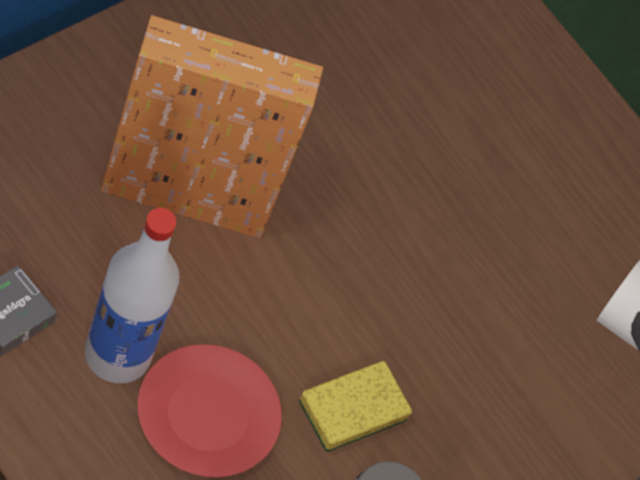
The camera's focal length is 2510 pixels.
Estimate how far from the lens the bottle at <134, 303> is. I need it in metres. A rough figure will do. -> 2.6
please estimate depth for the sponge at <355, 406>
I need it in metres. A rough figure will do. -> 2.8
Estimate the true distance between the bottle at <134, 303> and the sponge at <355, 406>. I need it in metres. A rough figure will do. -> 0.3
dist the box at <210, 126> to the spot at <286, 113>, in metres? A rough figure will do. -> 0.1
